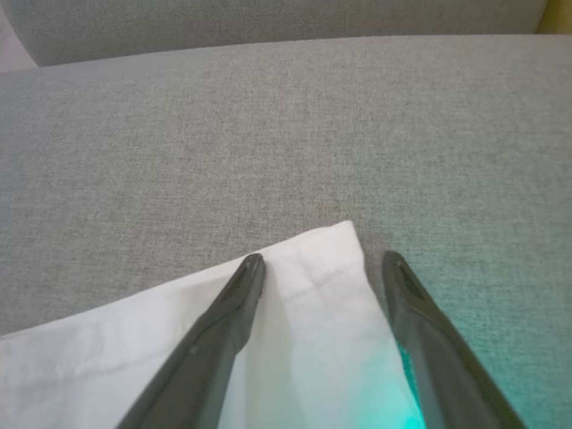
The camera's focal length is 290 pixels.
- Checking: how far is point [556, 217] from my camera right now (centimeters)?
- ~9.2 cm
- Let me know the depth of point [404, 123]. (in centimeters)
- ~11.8 cm
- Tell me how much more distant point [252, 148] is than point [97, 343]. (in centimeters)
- ~2.4 cm
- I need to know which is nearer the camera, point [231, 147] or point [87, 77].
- point [231, 147]
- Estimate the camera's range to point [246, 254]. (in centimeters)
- ~11.0 cm
